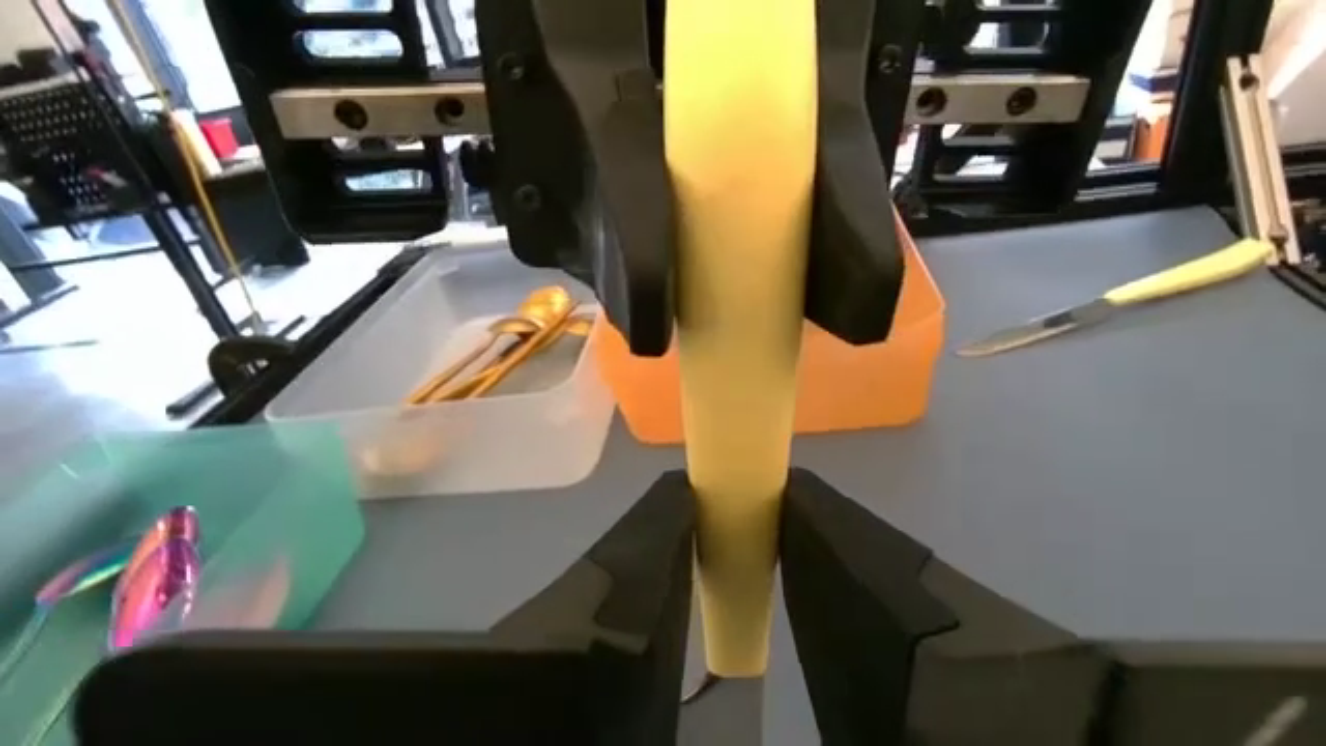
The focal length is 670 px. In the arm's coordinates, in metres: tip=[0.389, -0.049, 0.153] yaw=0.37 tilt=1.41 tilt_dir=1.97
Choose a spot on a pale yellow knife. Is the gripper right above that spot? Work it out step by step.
Pale yellow knife: pixel (730, 311)
Spot straight below the gripper: (731, 497)
Error right in the image ≈ 0.003 m
Error up in the image ≈ -0.013 m, ignoring height (the point only appears above the landing spot because of the viewpoint)
Image right, in the arm's axes = (cos(yaw), sin(yaw)) = (cos(0.37), sin(0.37)) = (0.932, 0.362)
Image up, in the arm's axes = (-sin(yaw), cos(yaw)) = (-0.362, 0.932)
Move = error right * image right + error up * image up = 0.003 * (0.932, 0.362) + (-0.013) * (-0.362, 0.932) = (0.008, -0.011) m
Goal = tip + move = (0.389, -0.049) + (0.008, -0.011) = (0.397, -0.060) m
Length of the move = sqrt(0.008^2 + (-0.011)^2) = 0.014 m
Lined up (within 0.02 m)? 0.014 < 0.02, so yes
